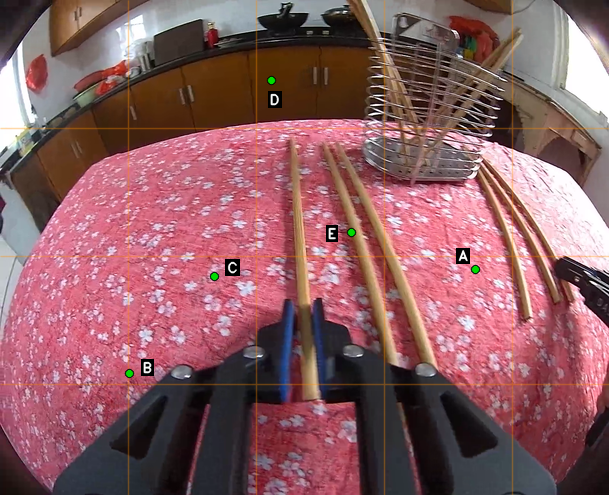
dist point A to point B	246 mm
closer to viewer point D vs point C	point C
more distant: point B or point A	point A
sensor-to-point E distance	162 mm
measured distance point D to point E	1239 mm
